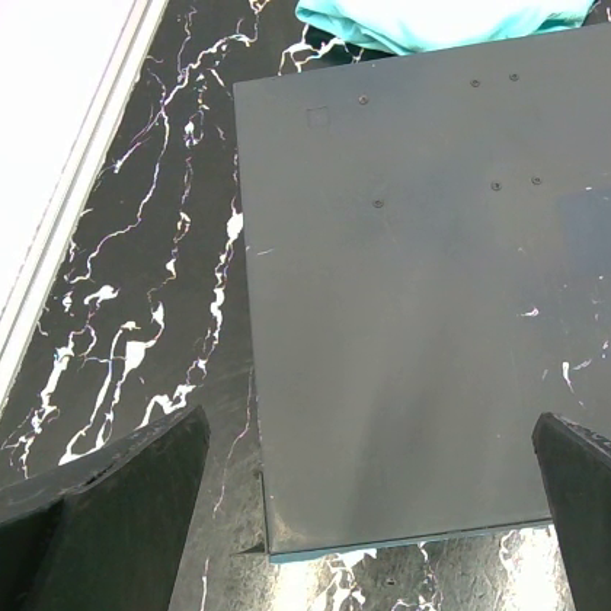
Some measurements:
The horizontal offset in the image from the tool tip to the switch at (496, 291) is 6cm to the right.
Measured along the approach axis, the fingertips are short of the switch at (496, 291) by 14cm.
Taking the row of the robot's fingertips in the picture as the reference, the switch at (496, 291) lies above it.
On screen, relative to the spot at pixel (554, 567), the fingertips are higher.
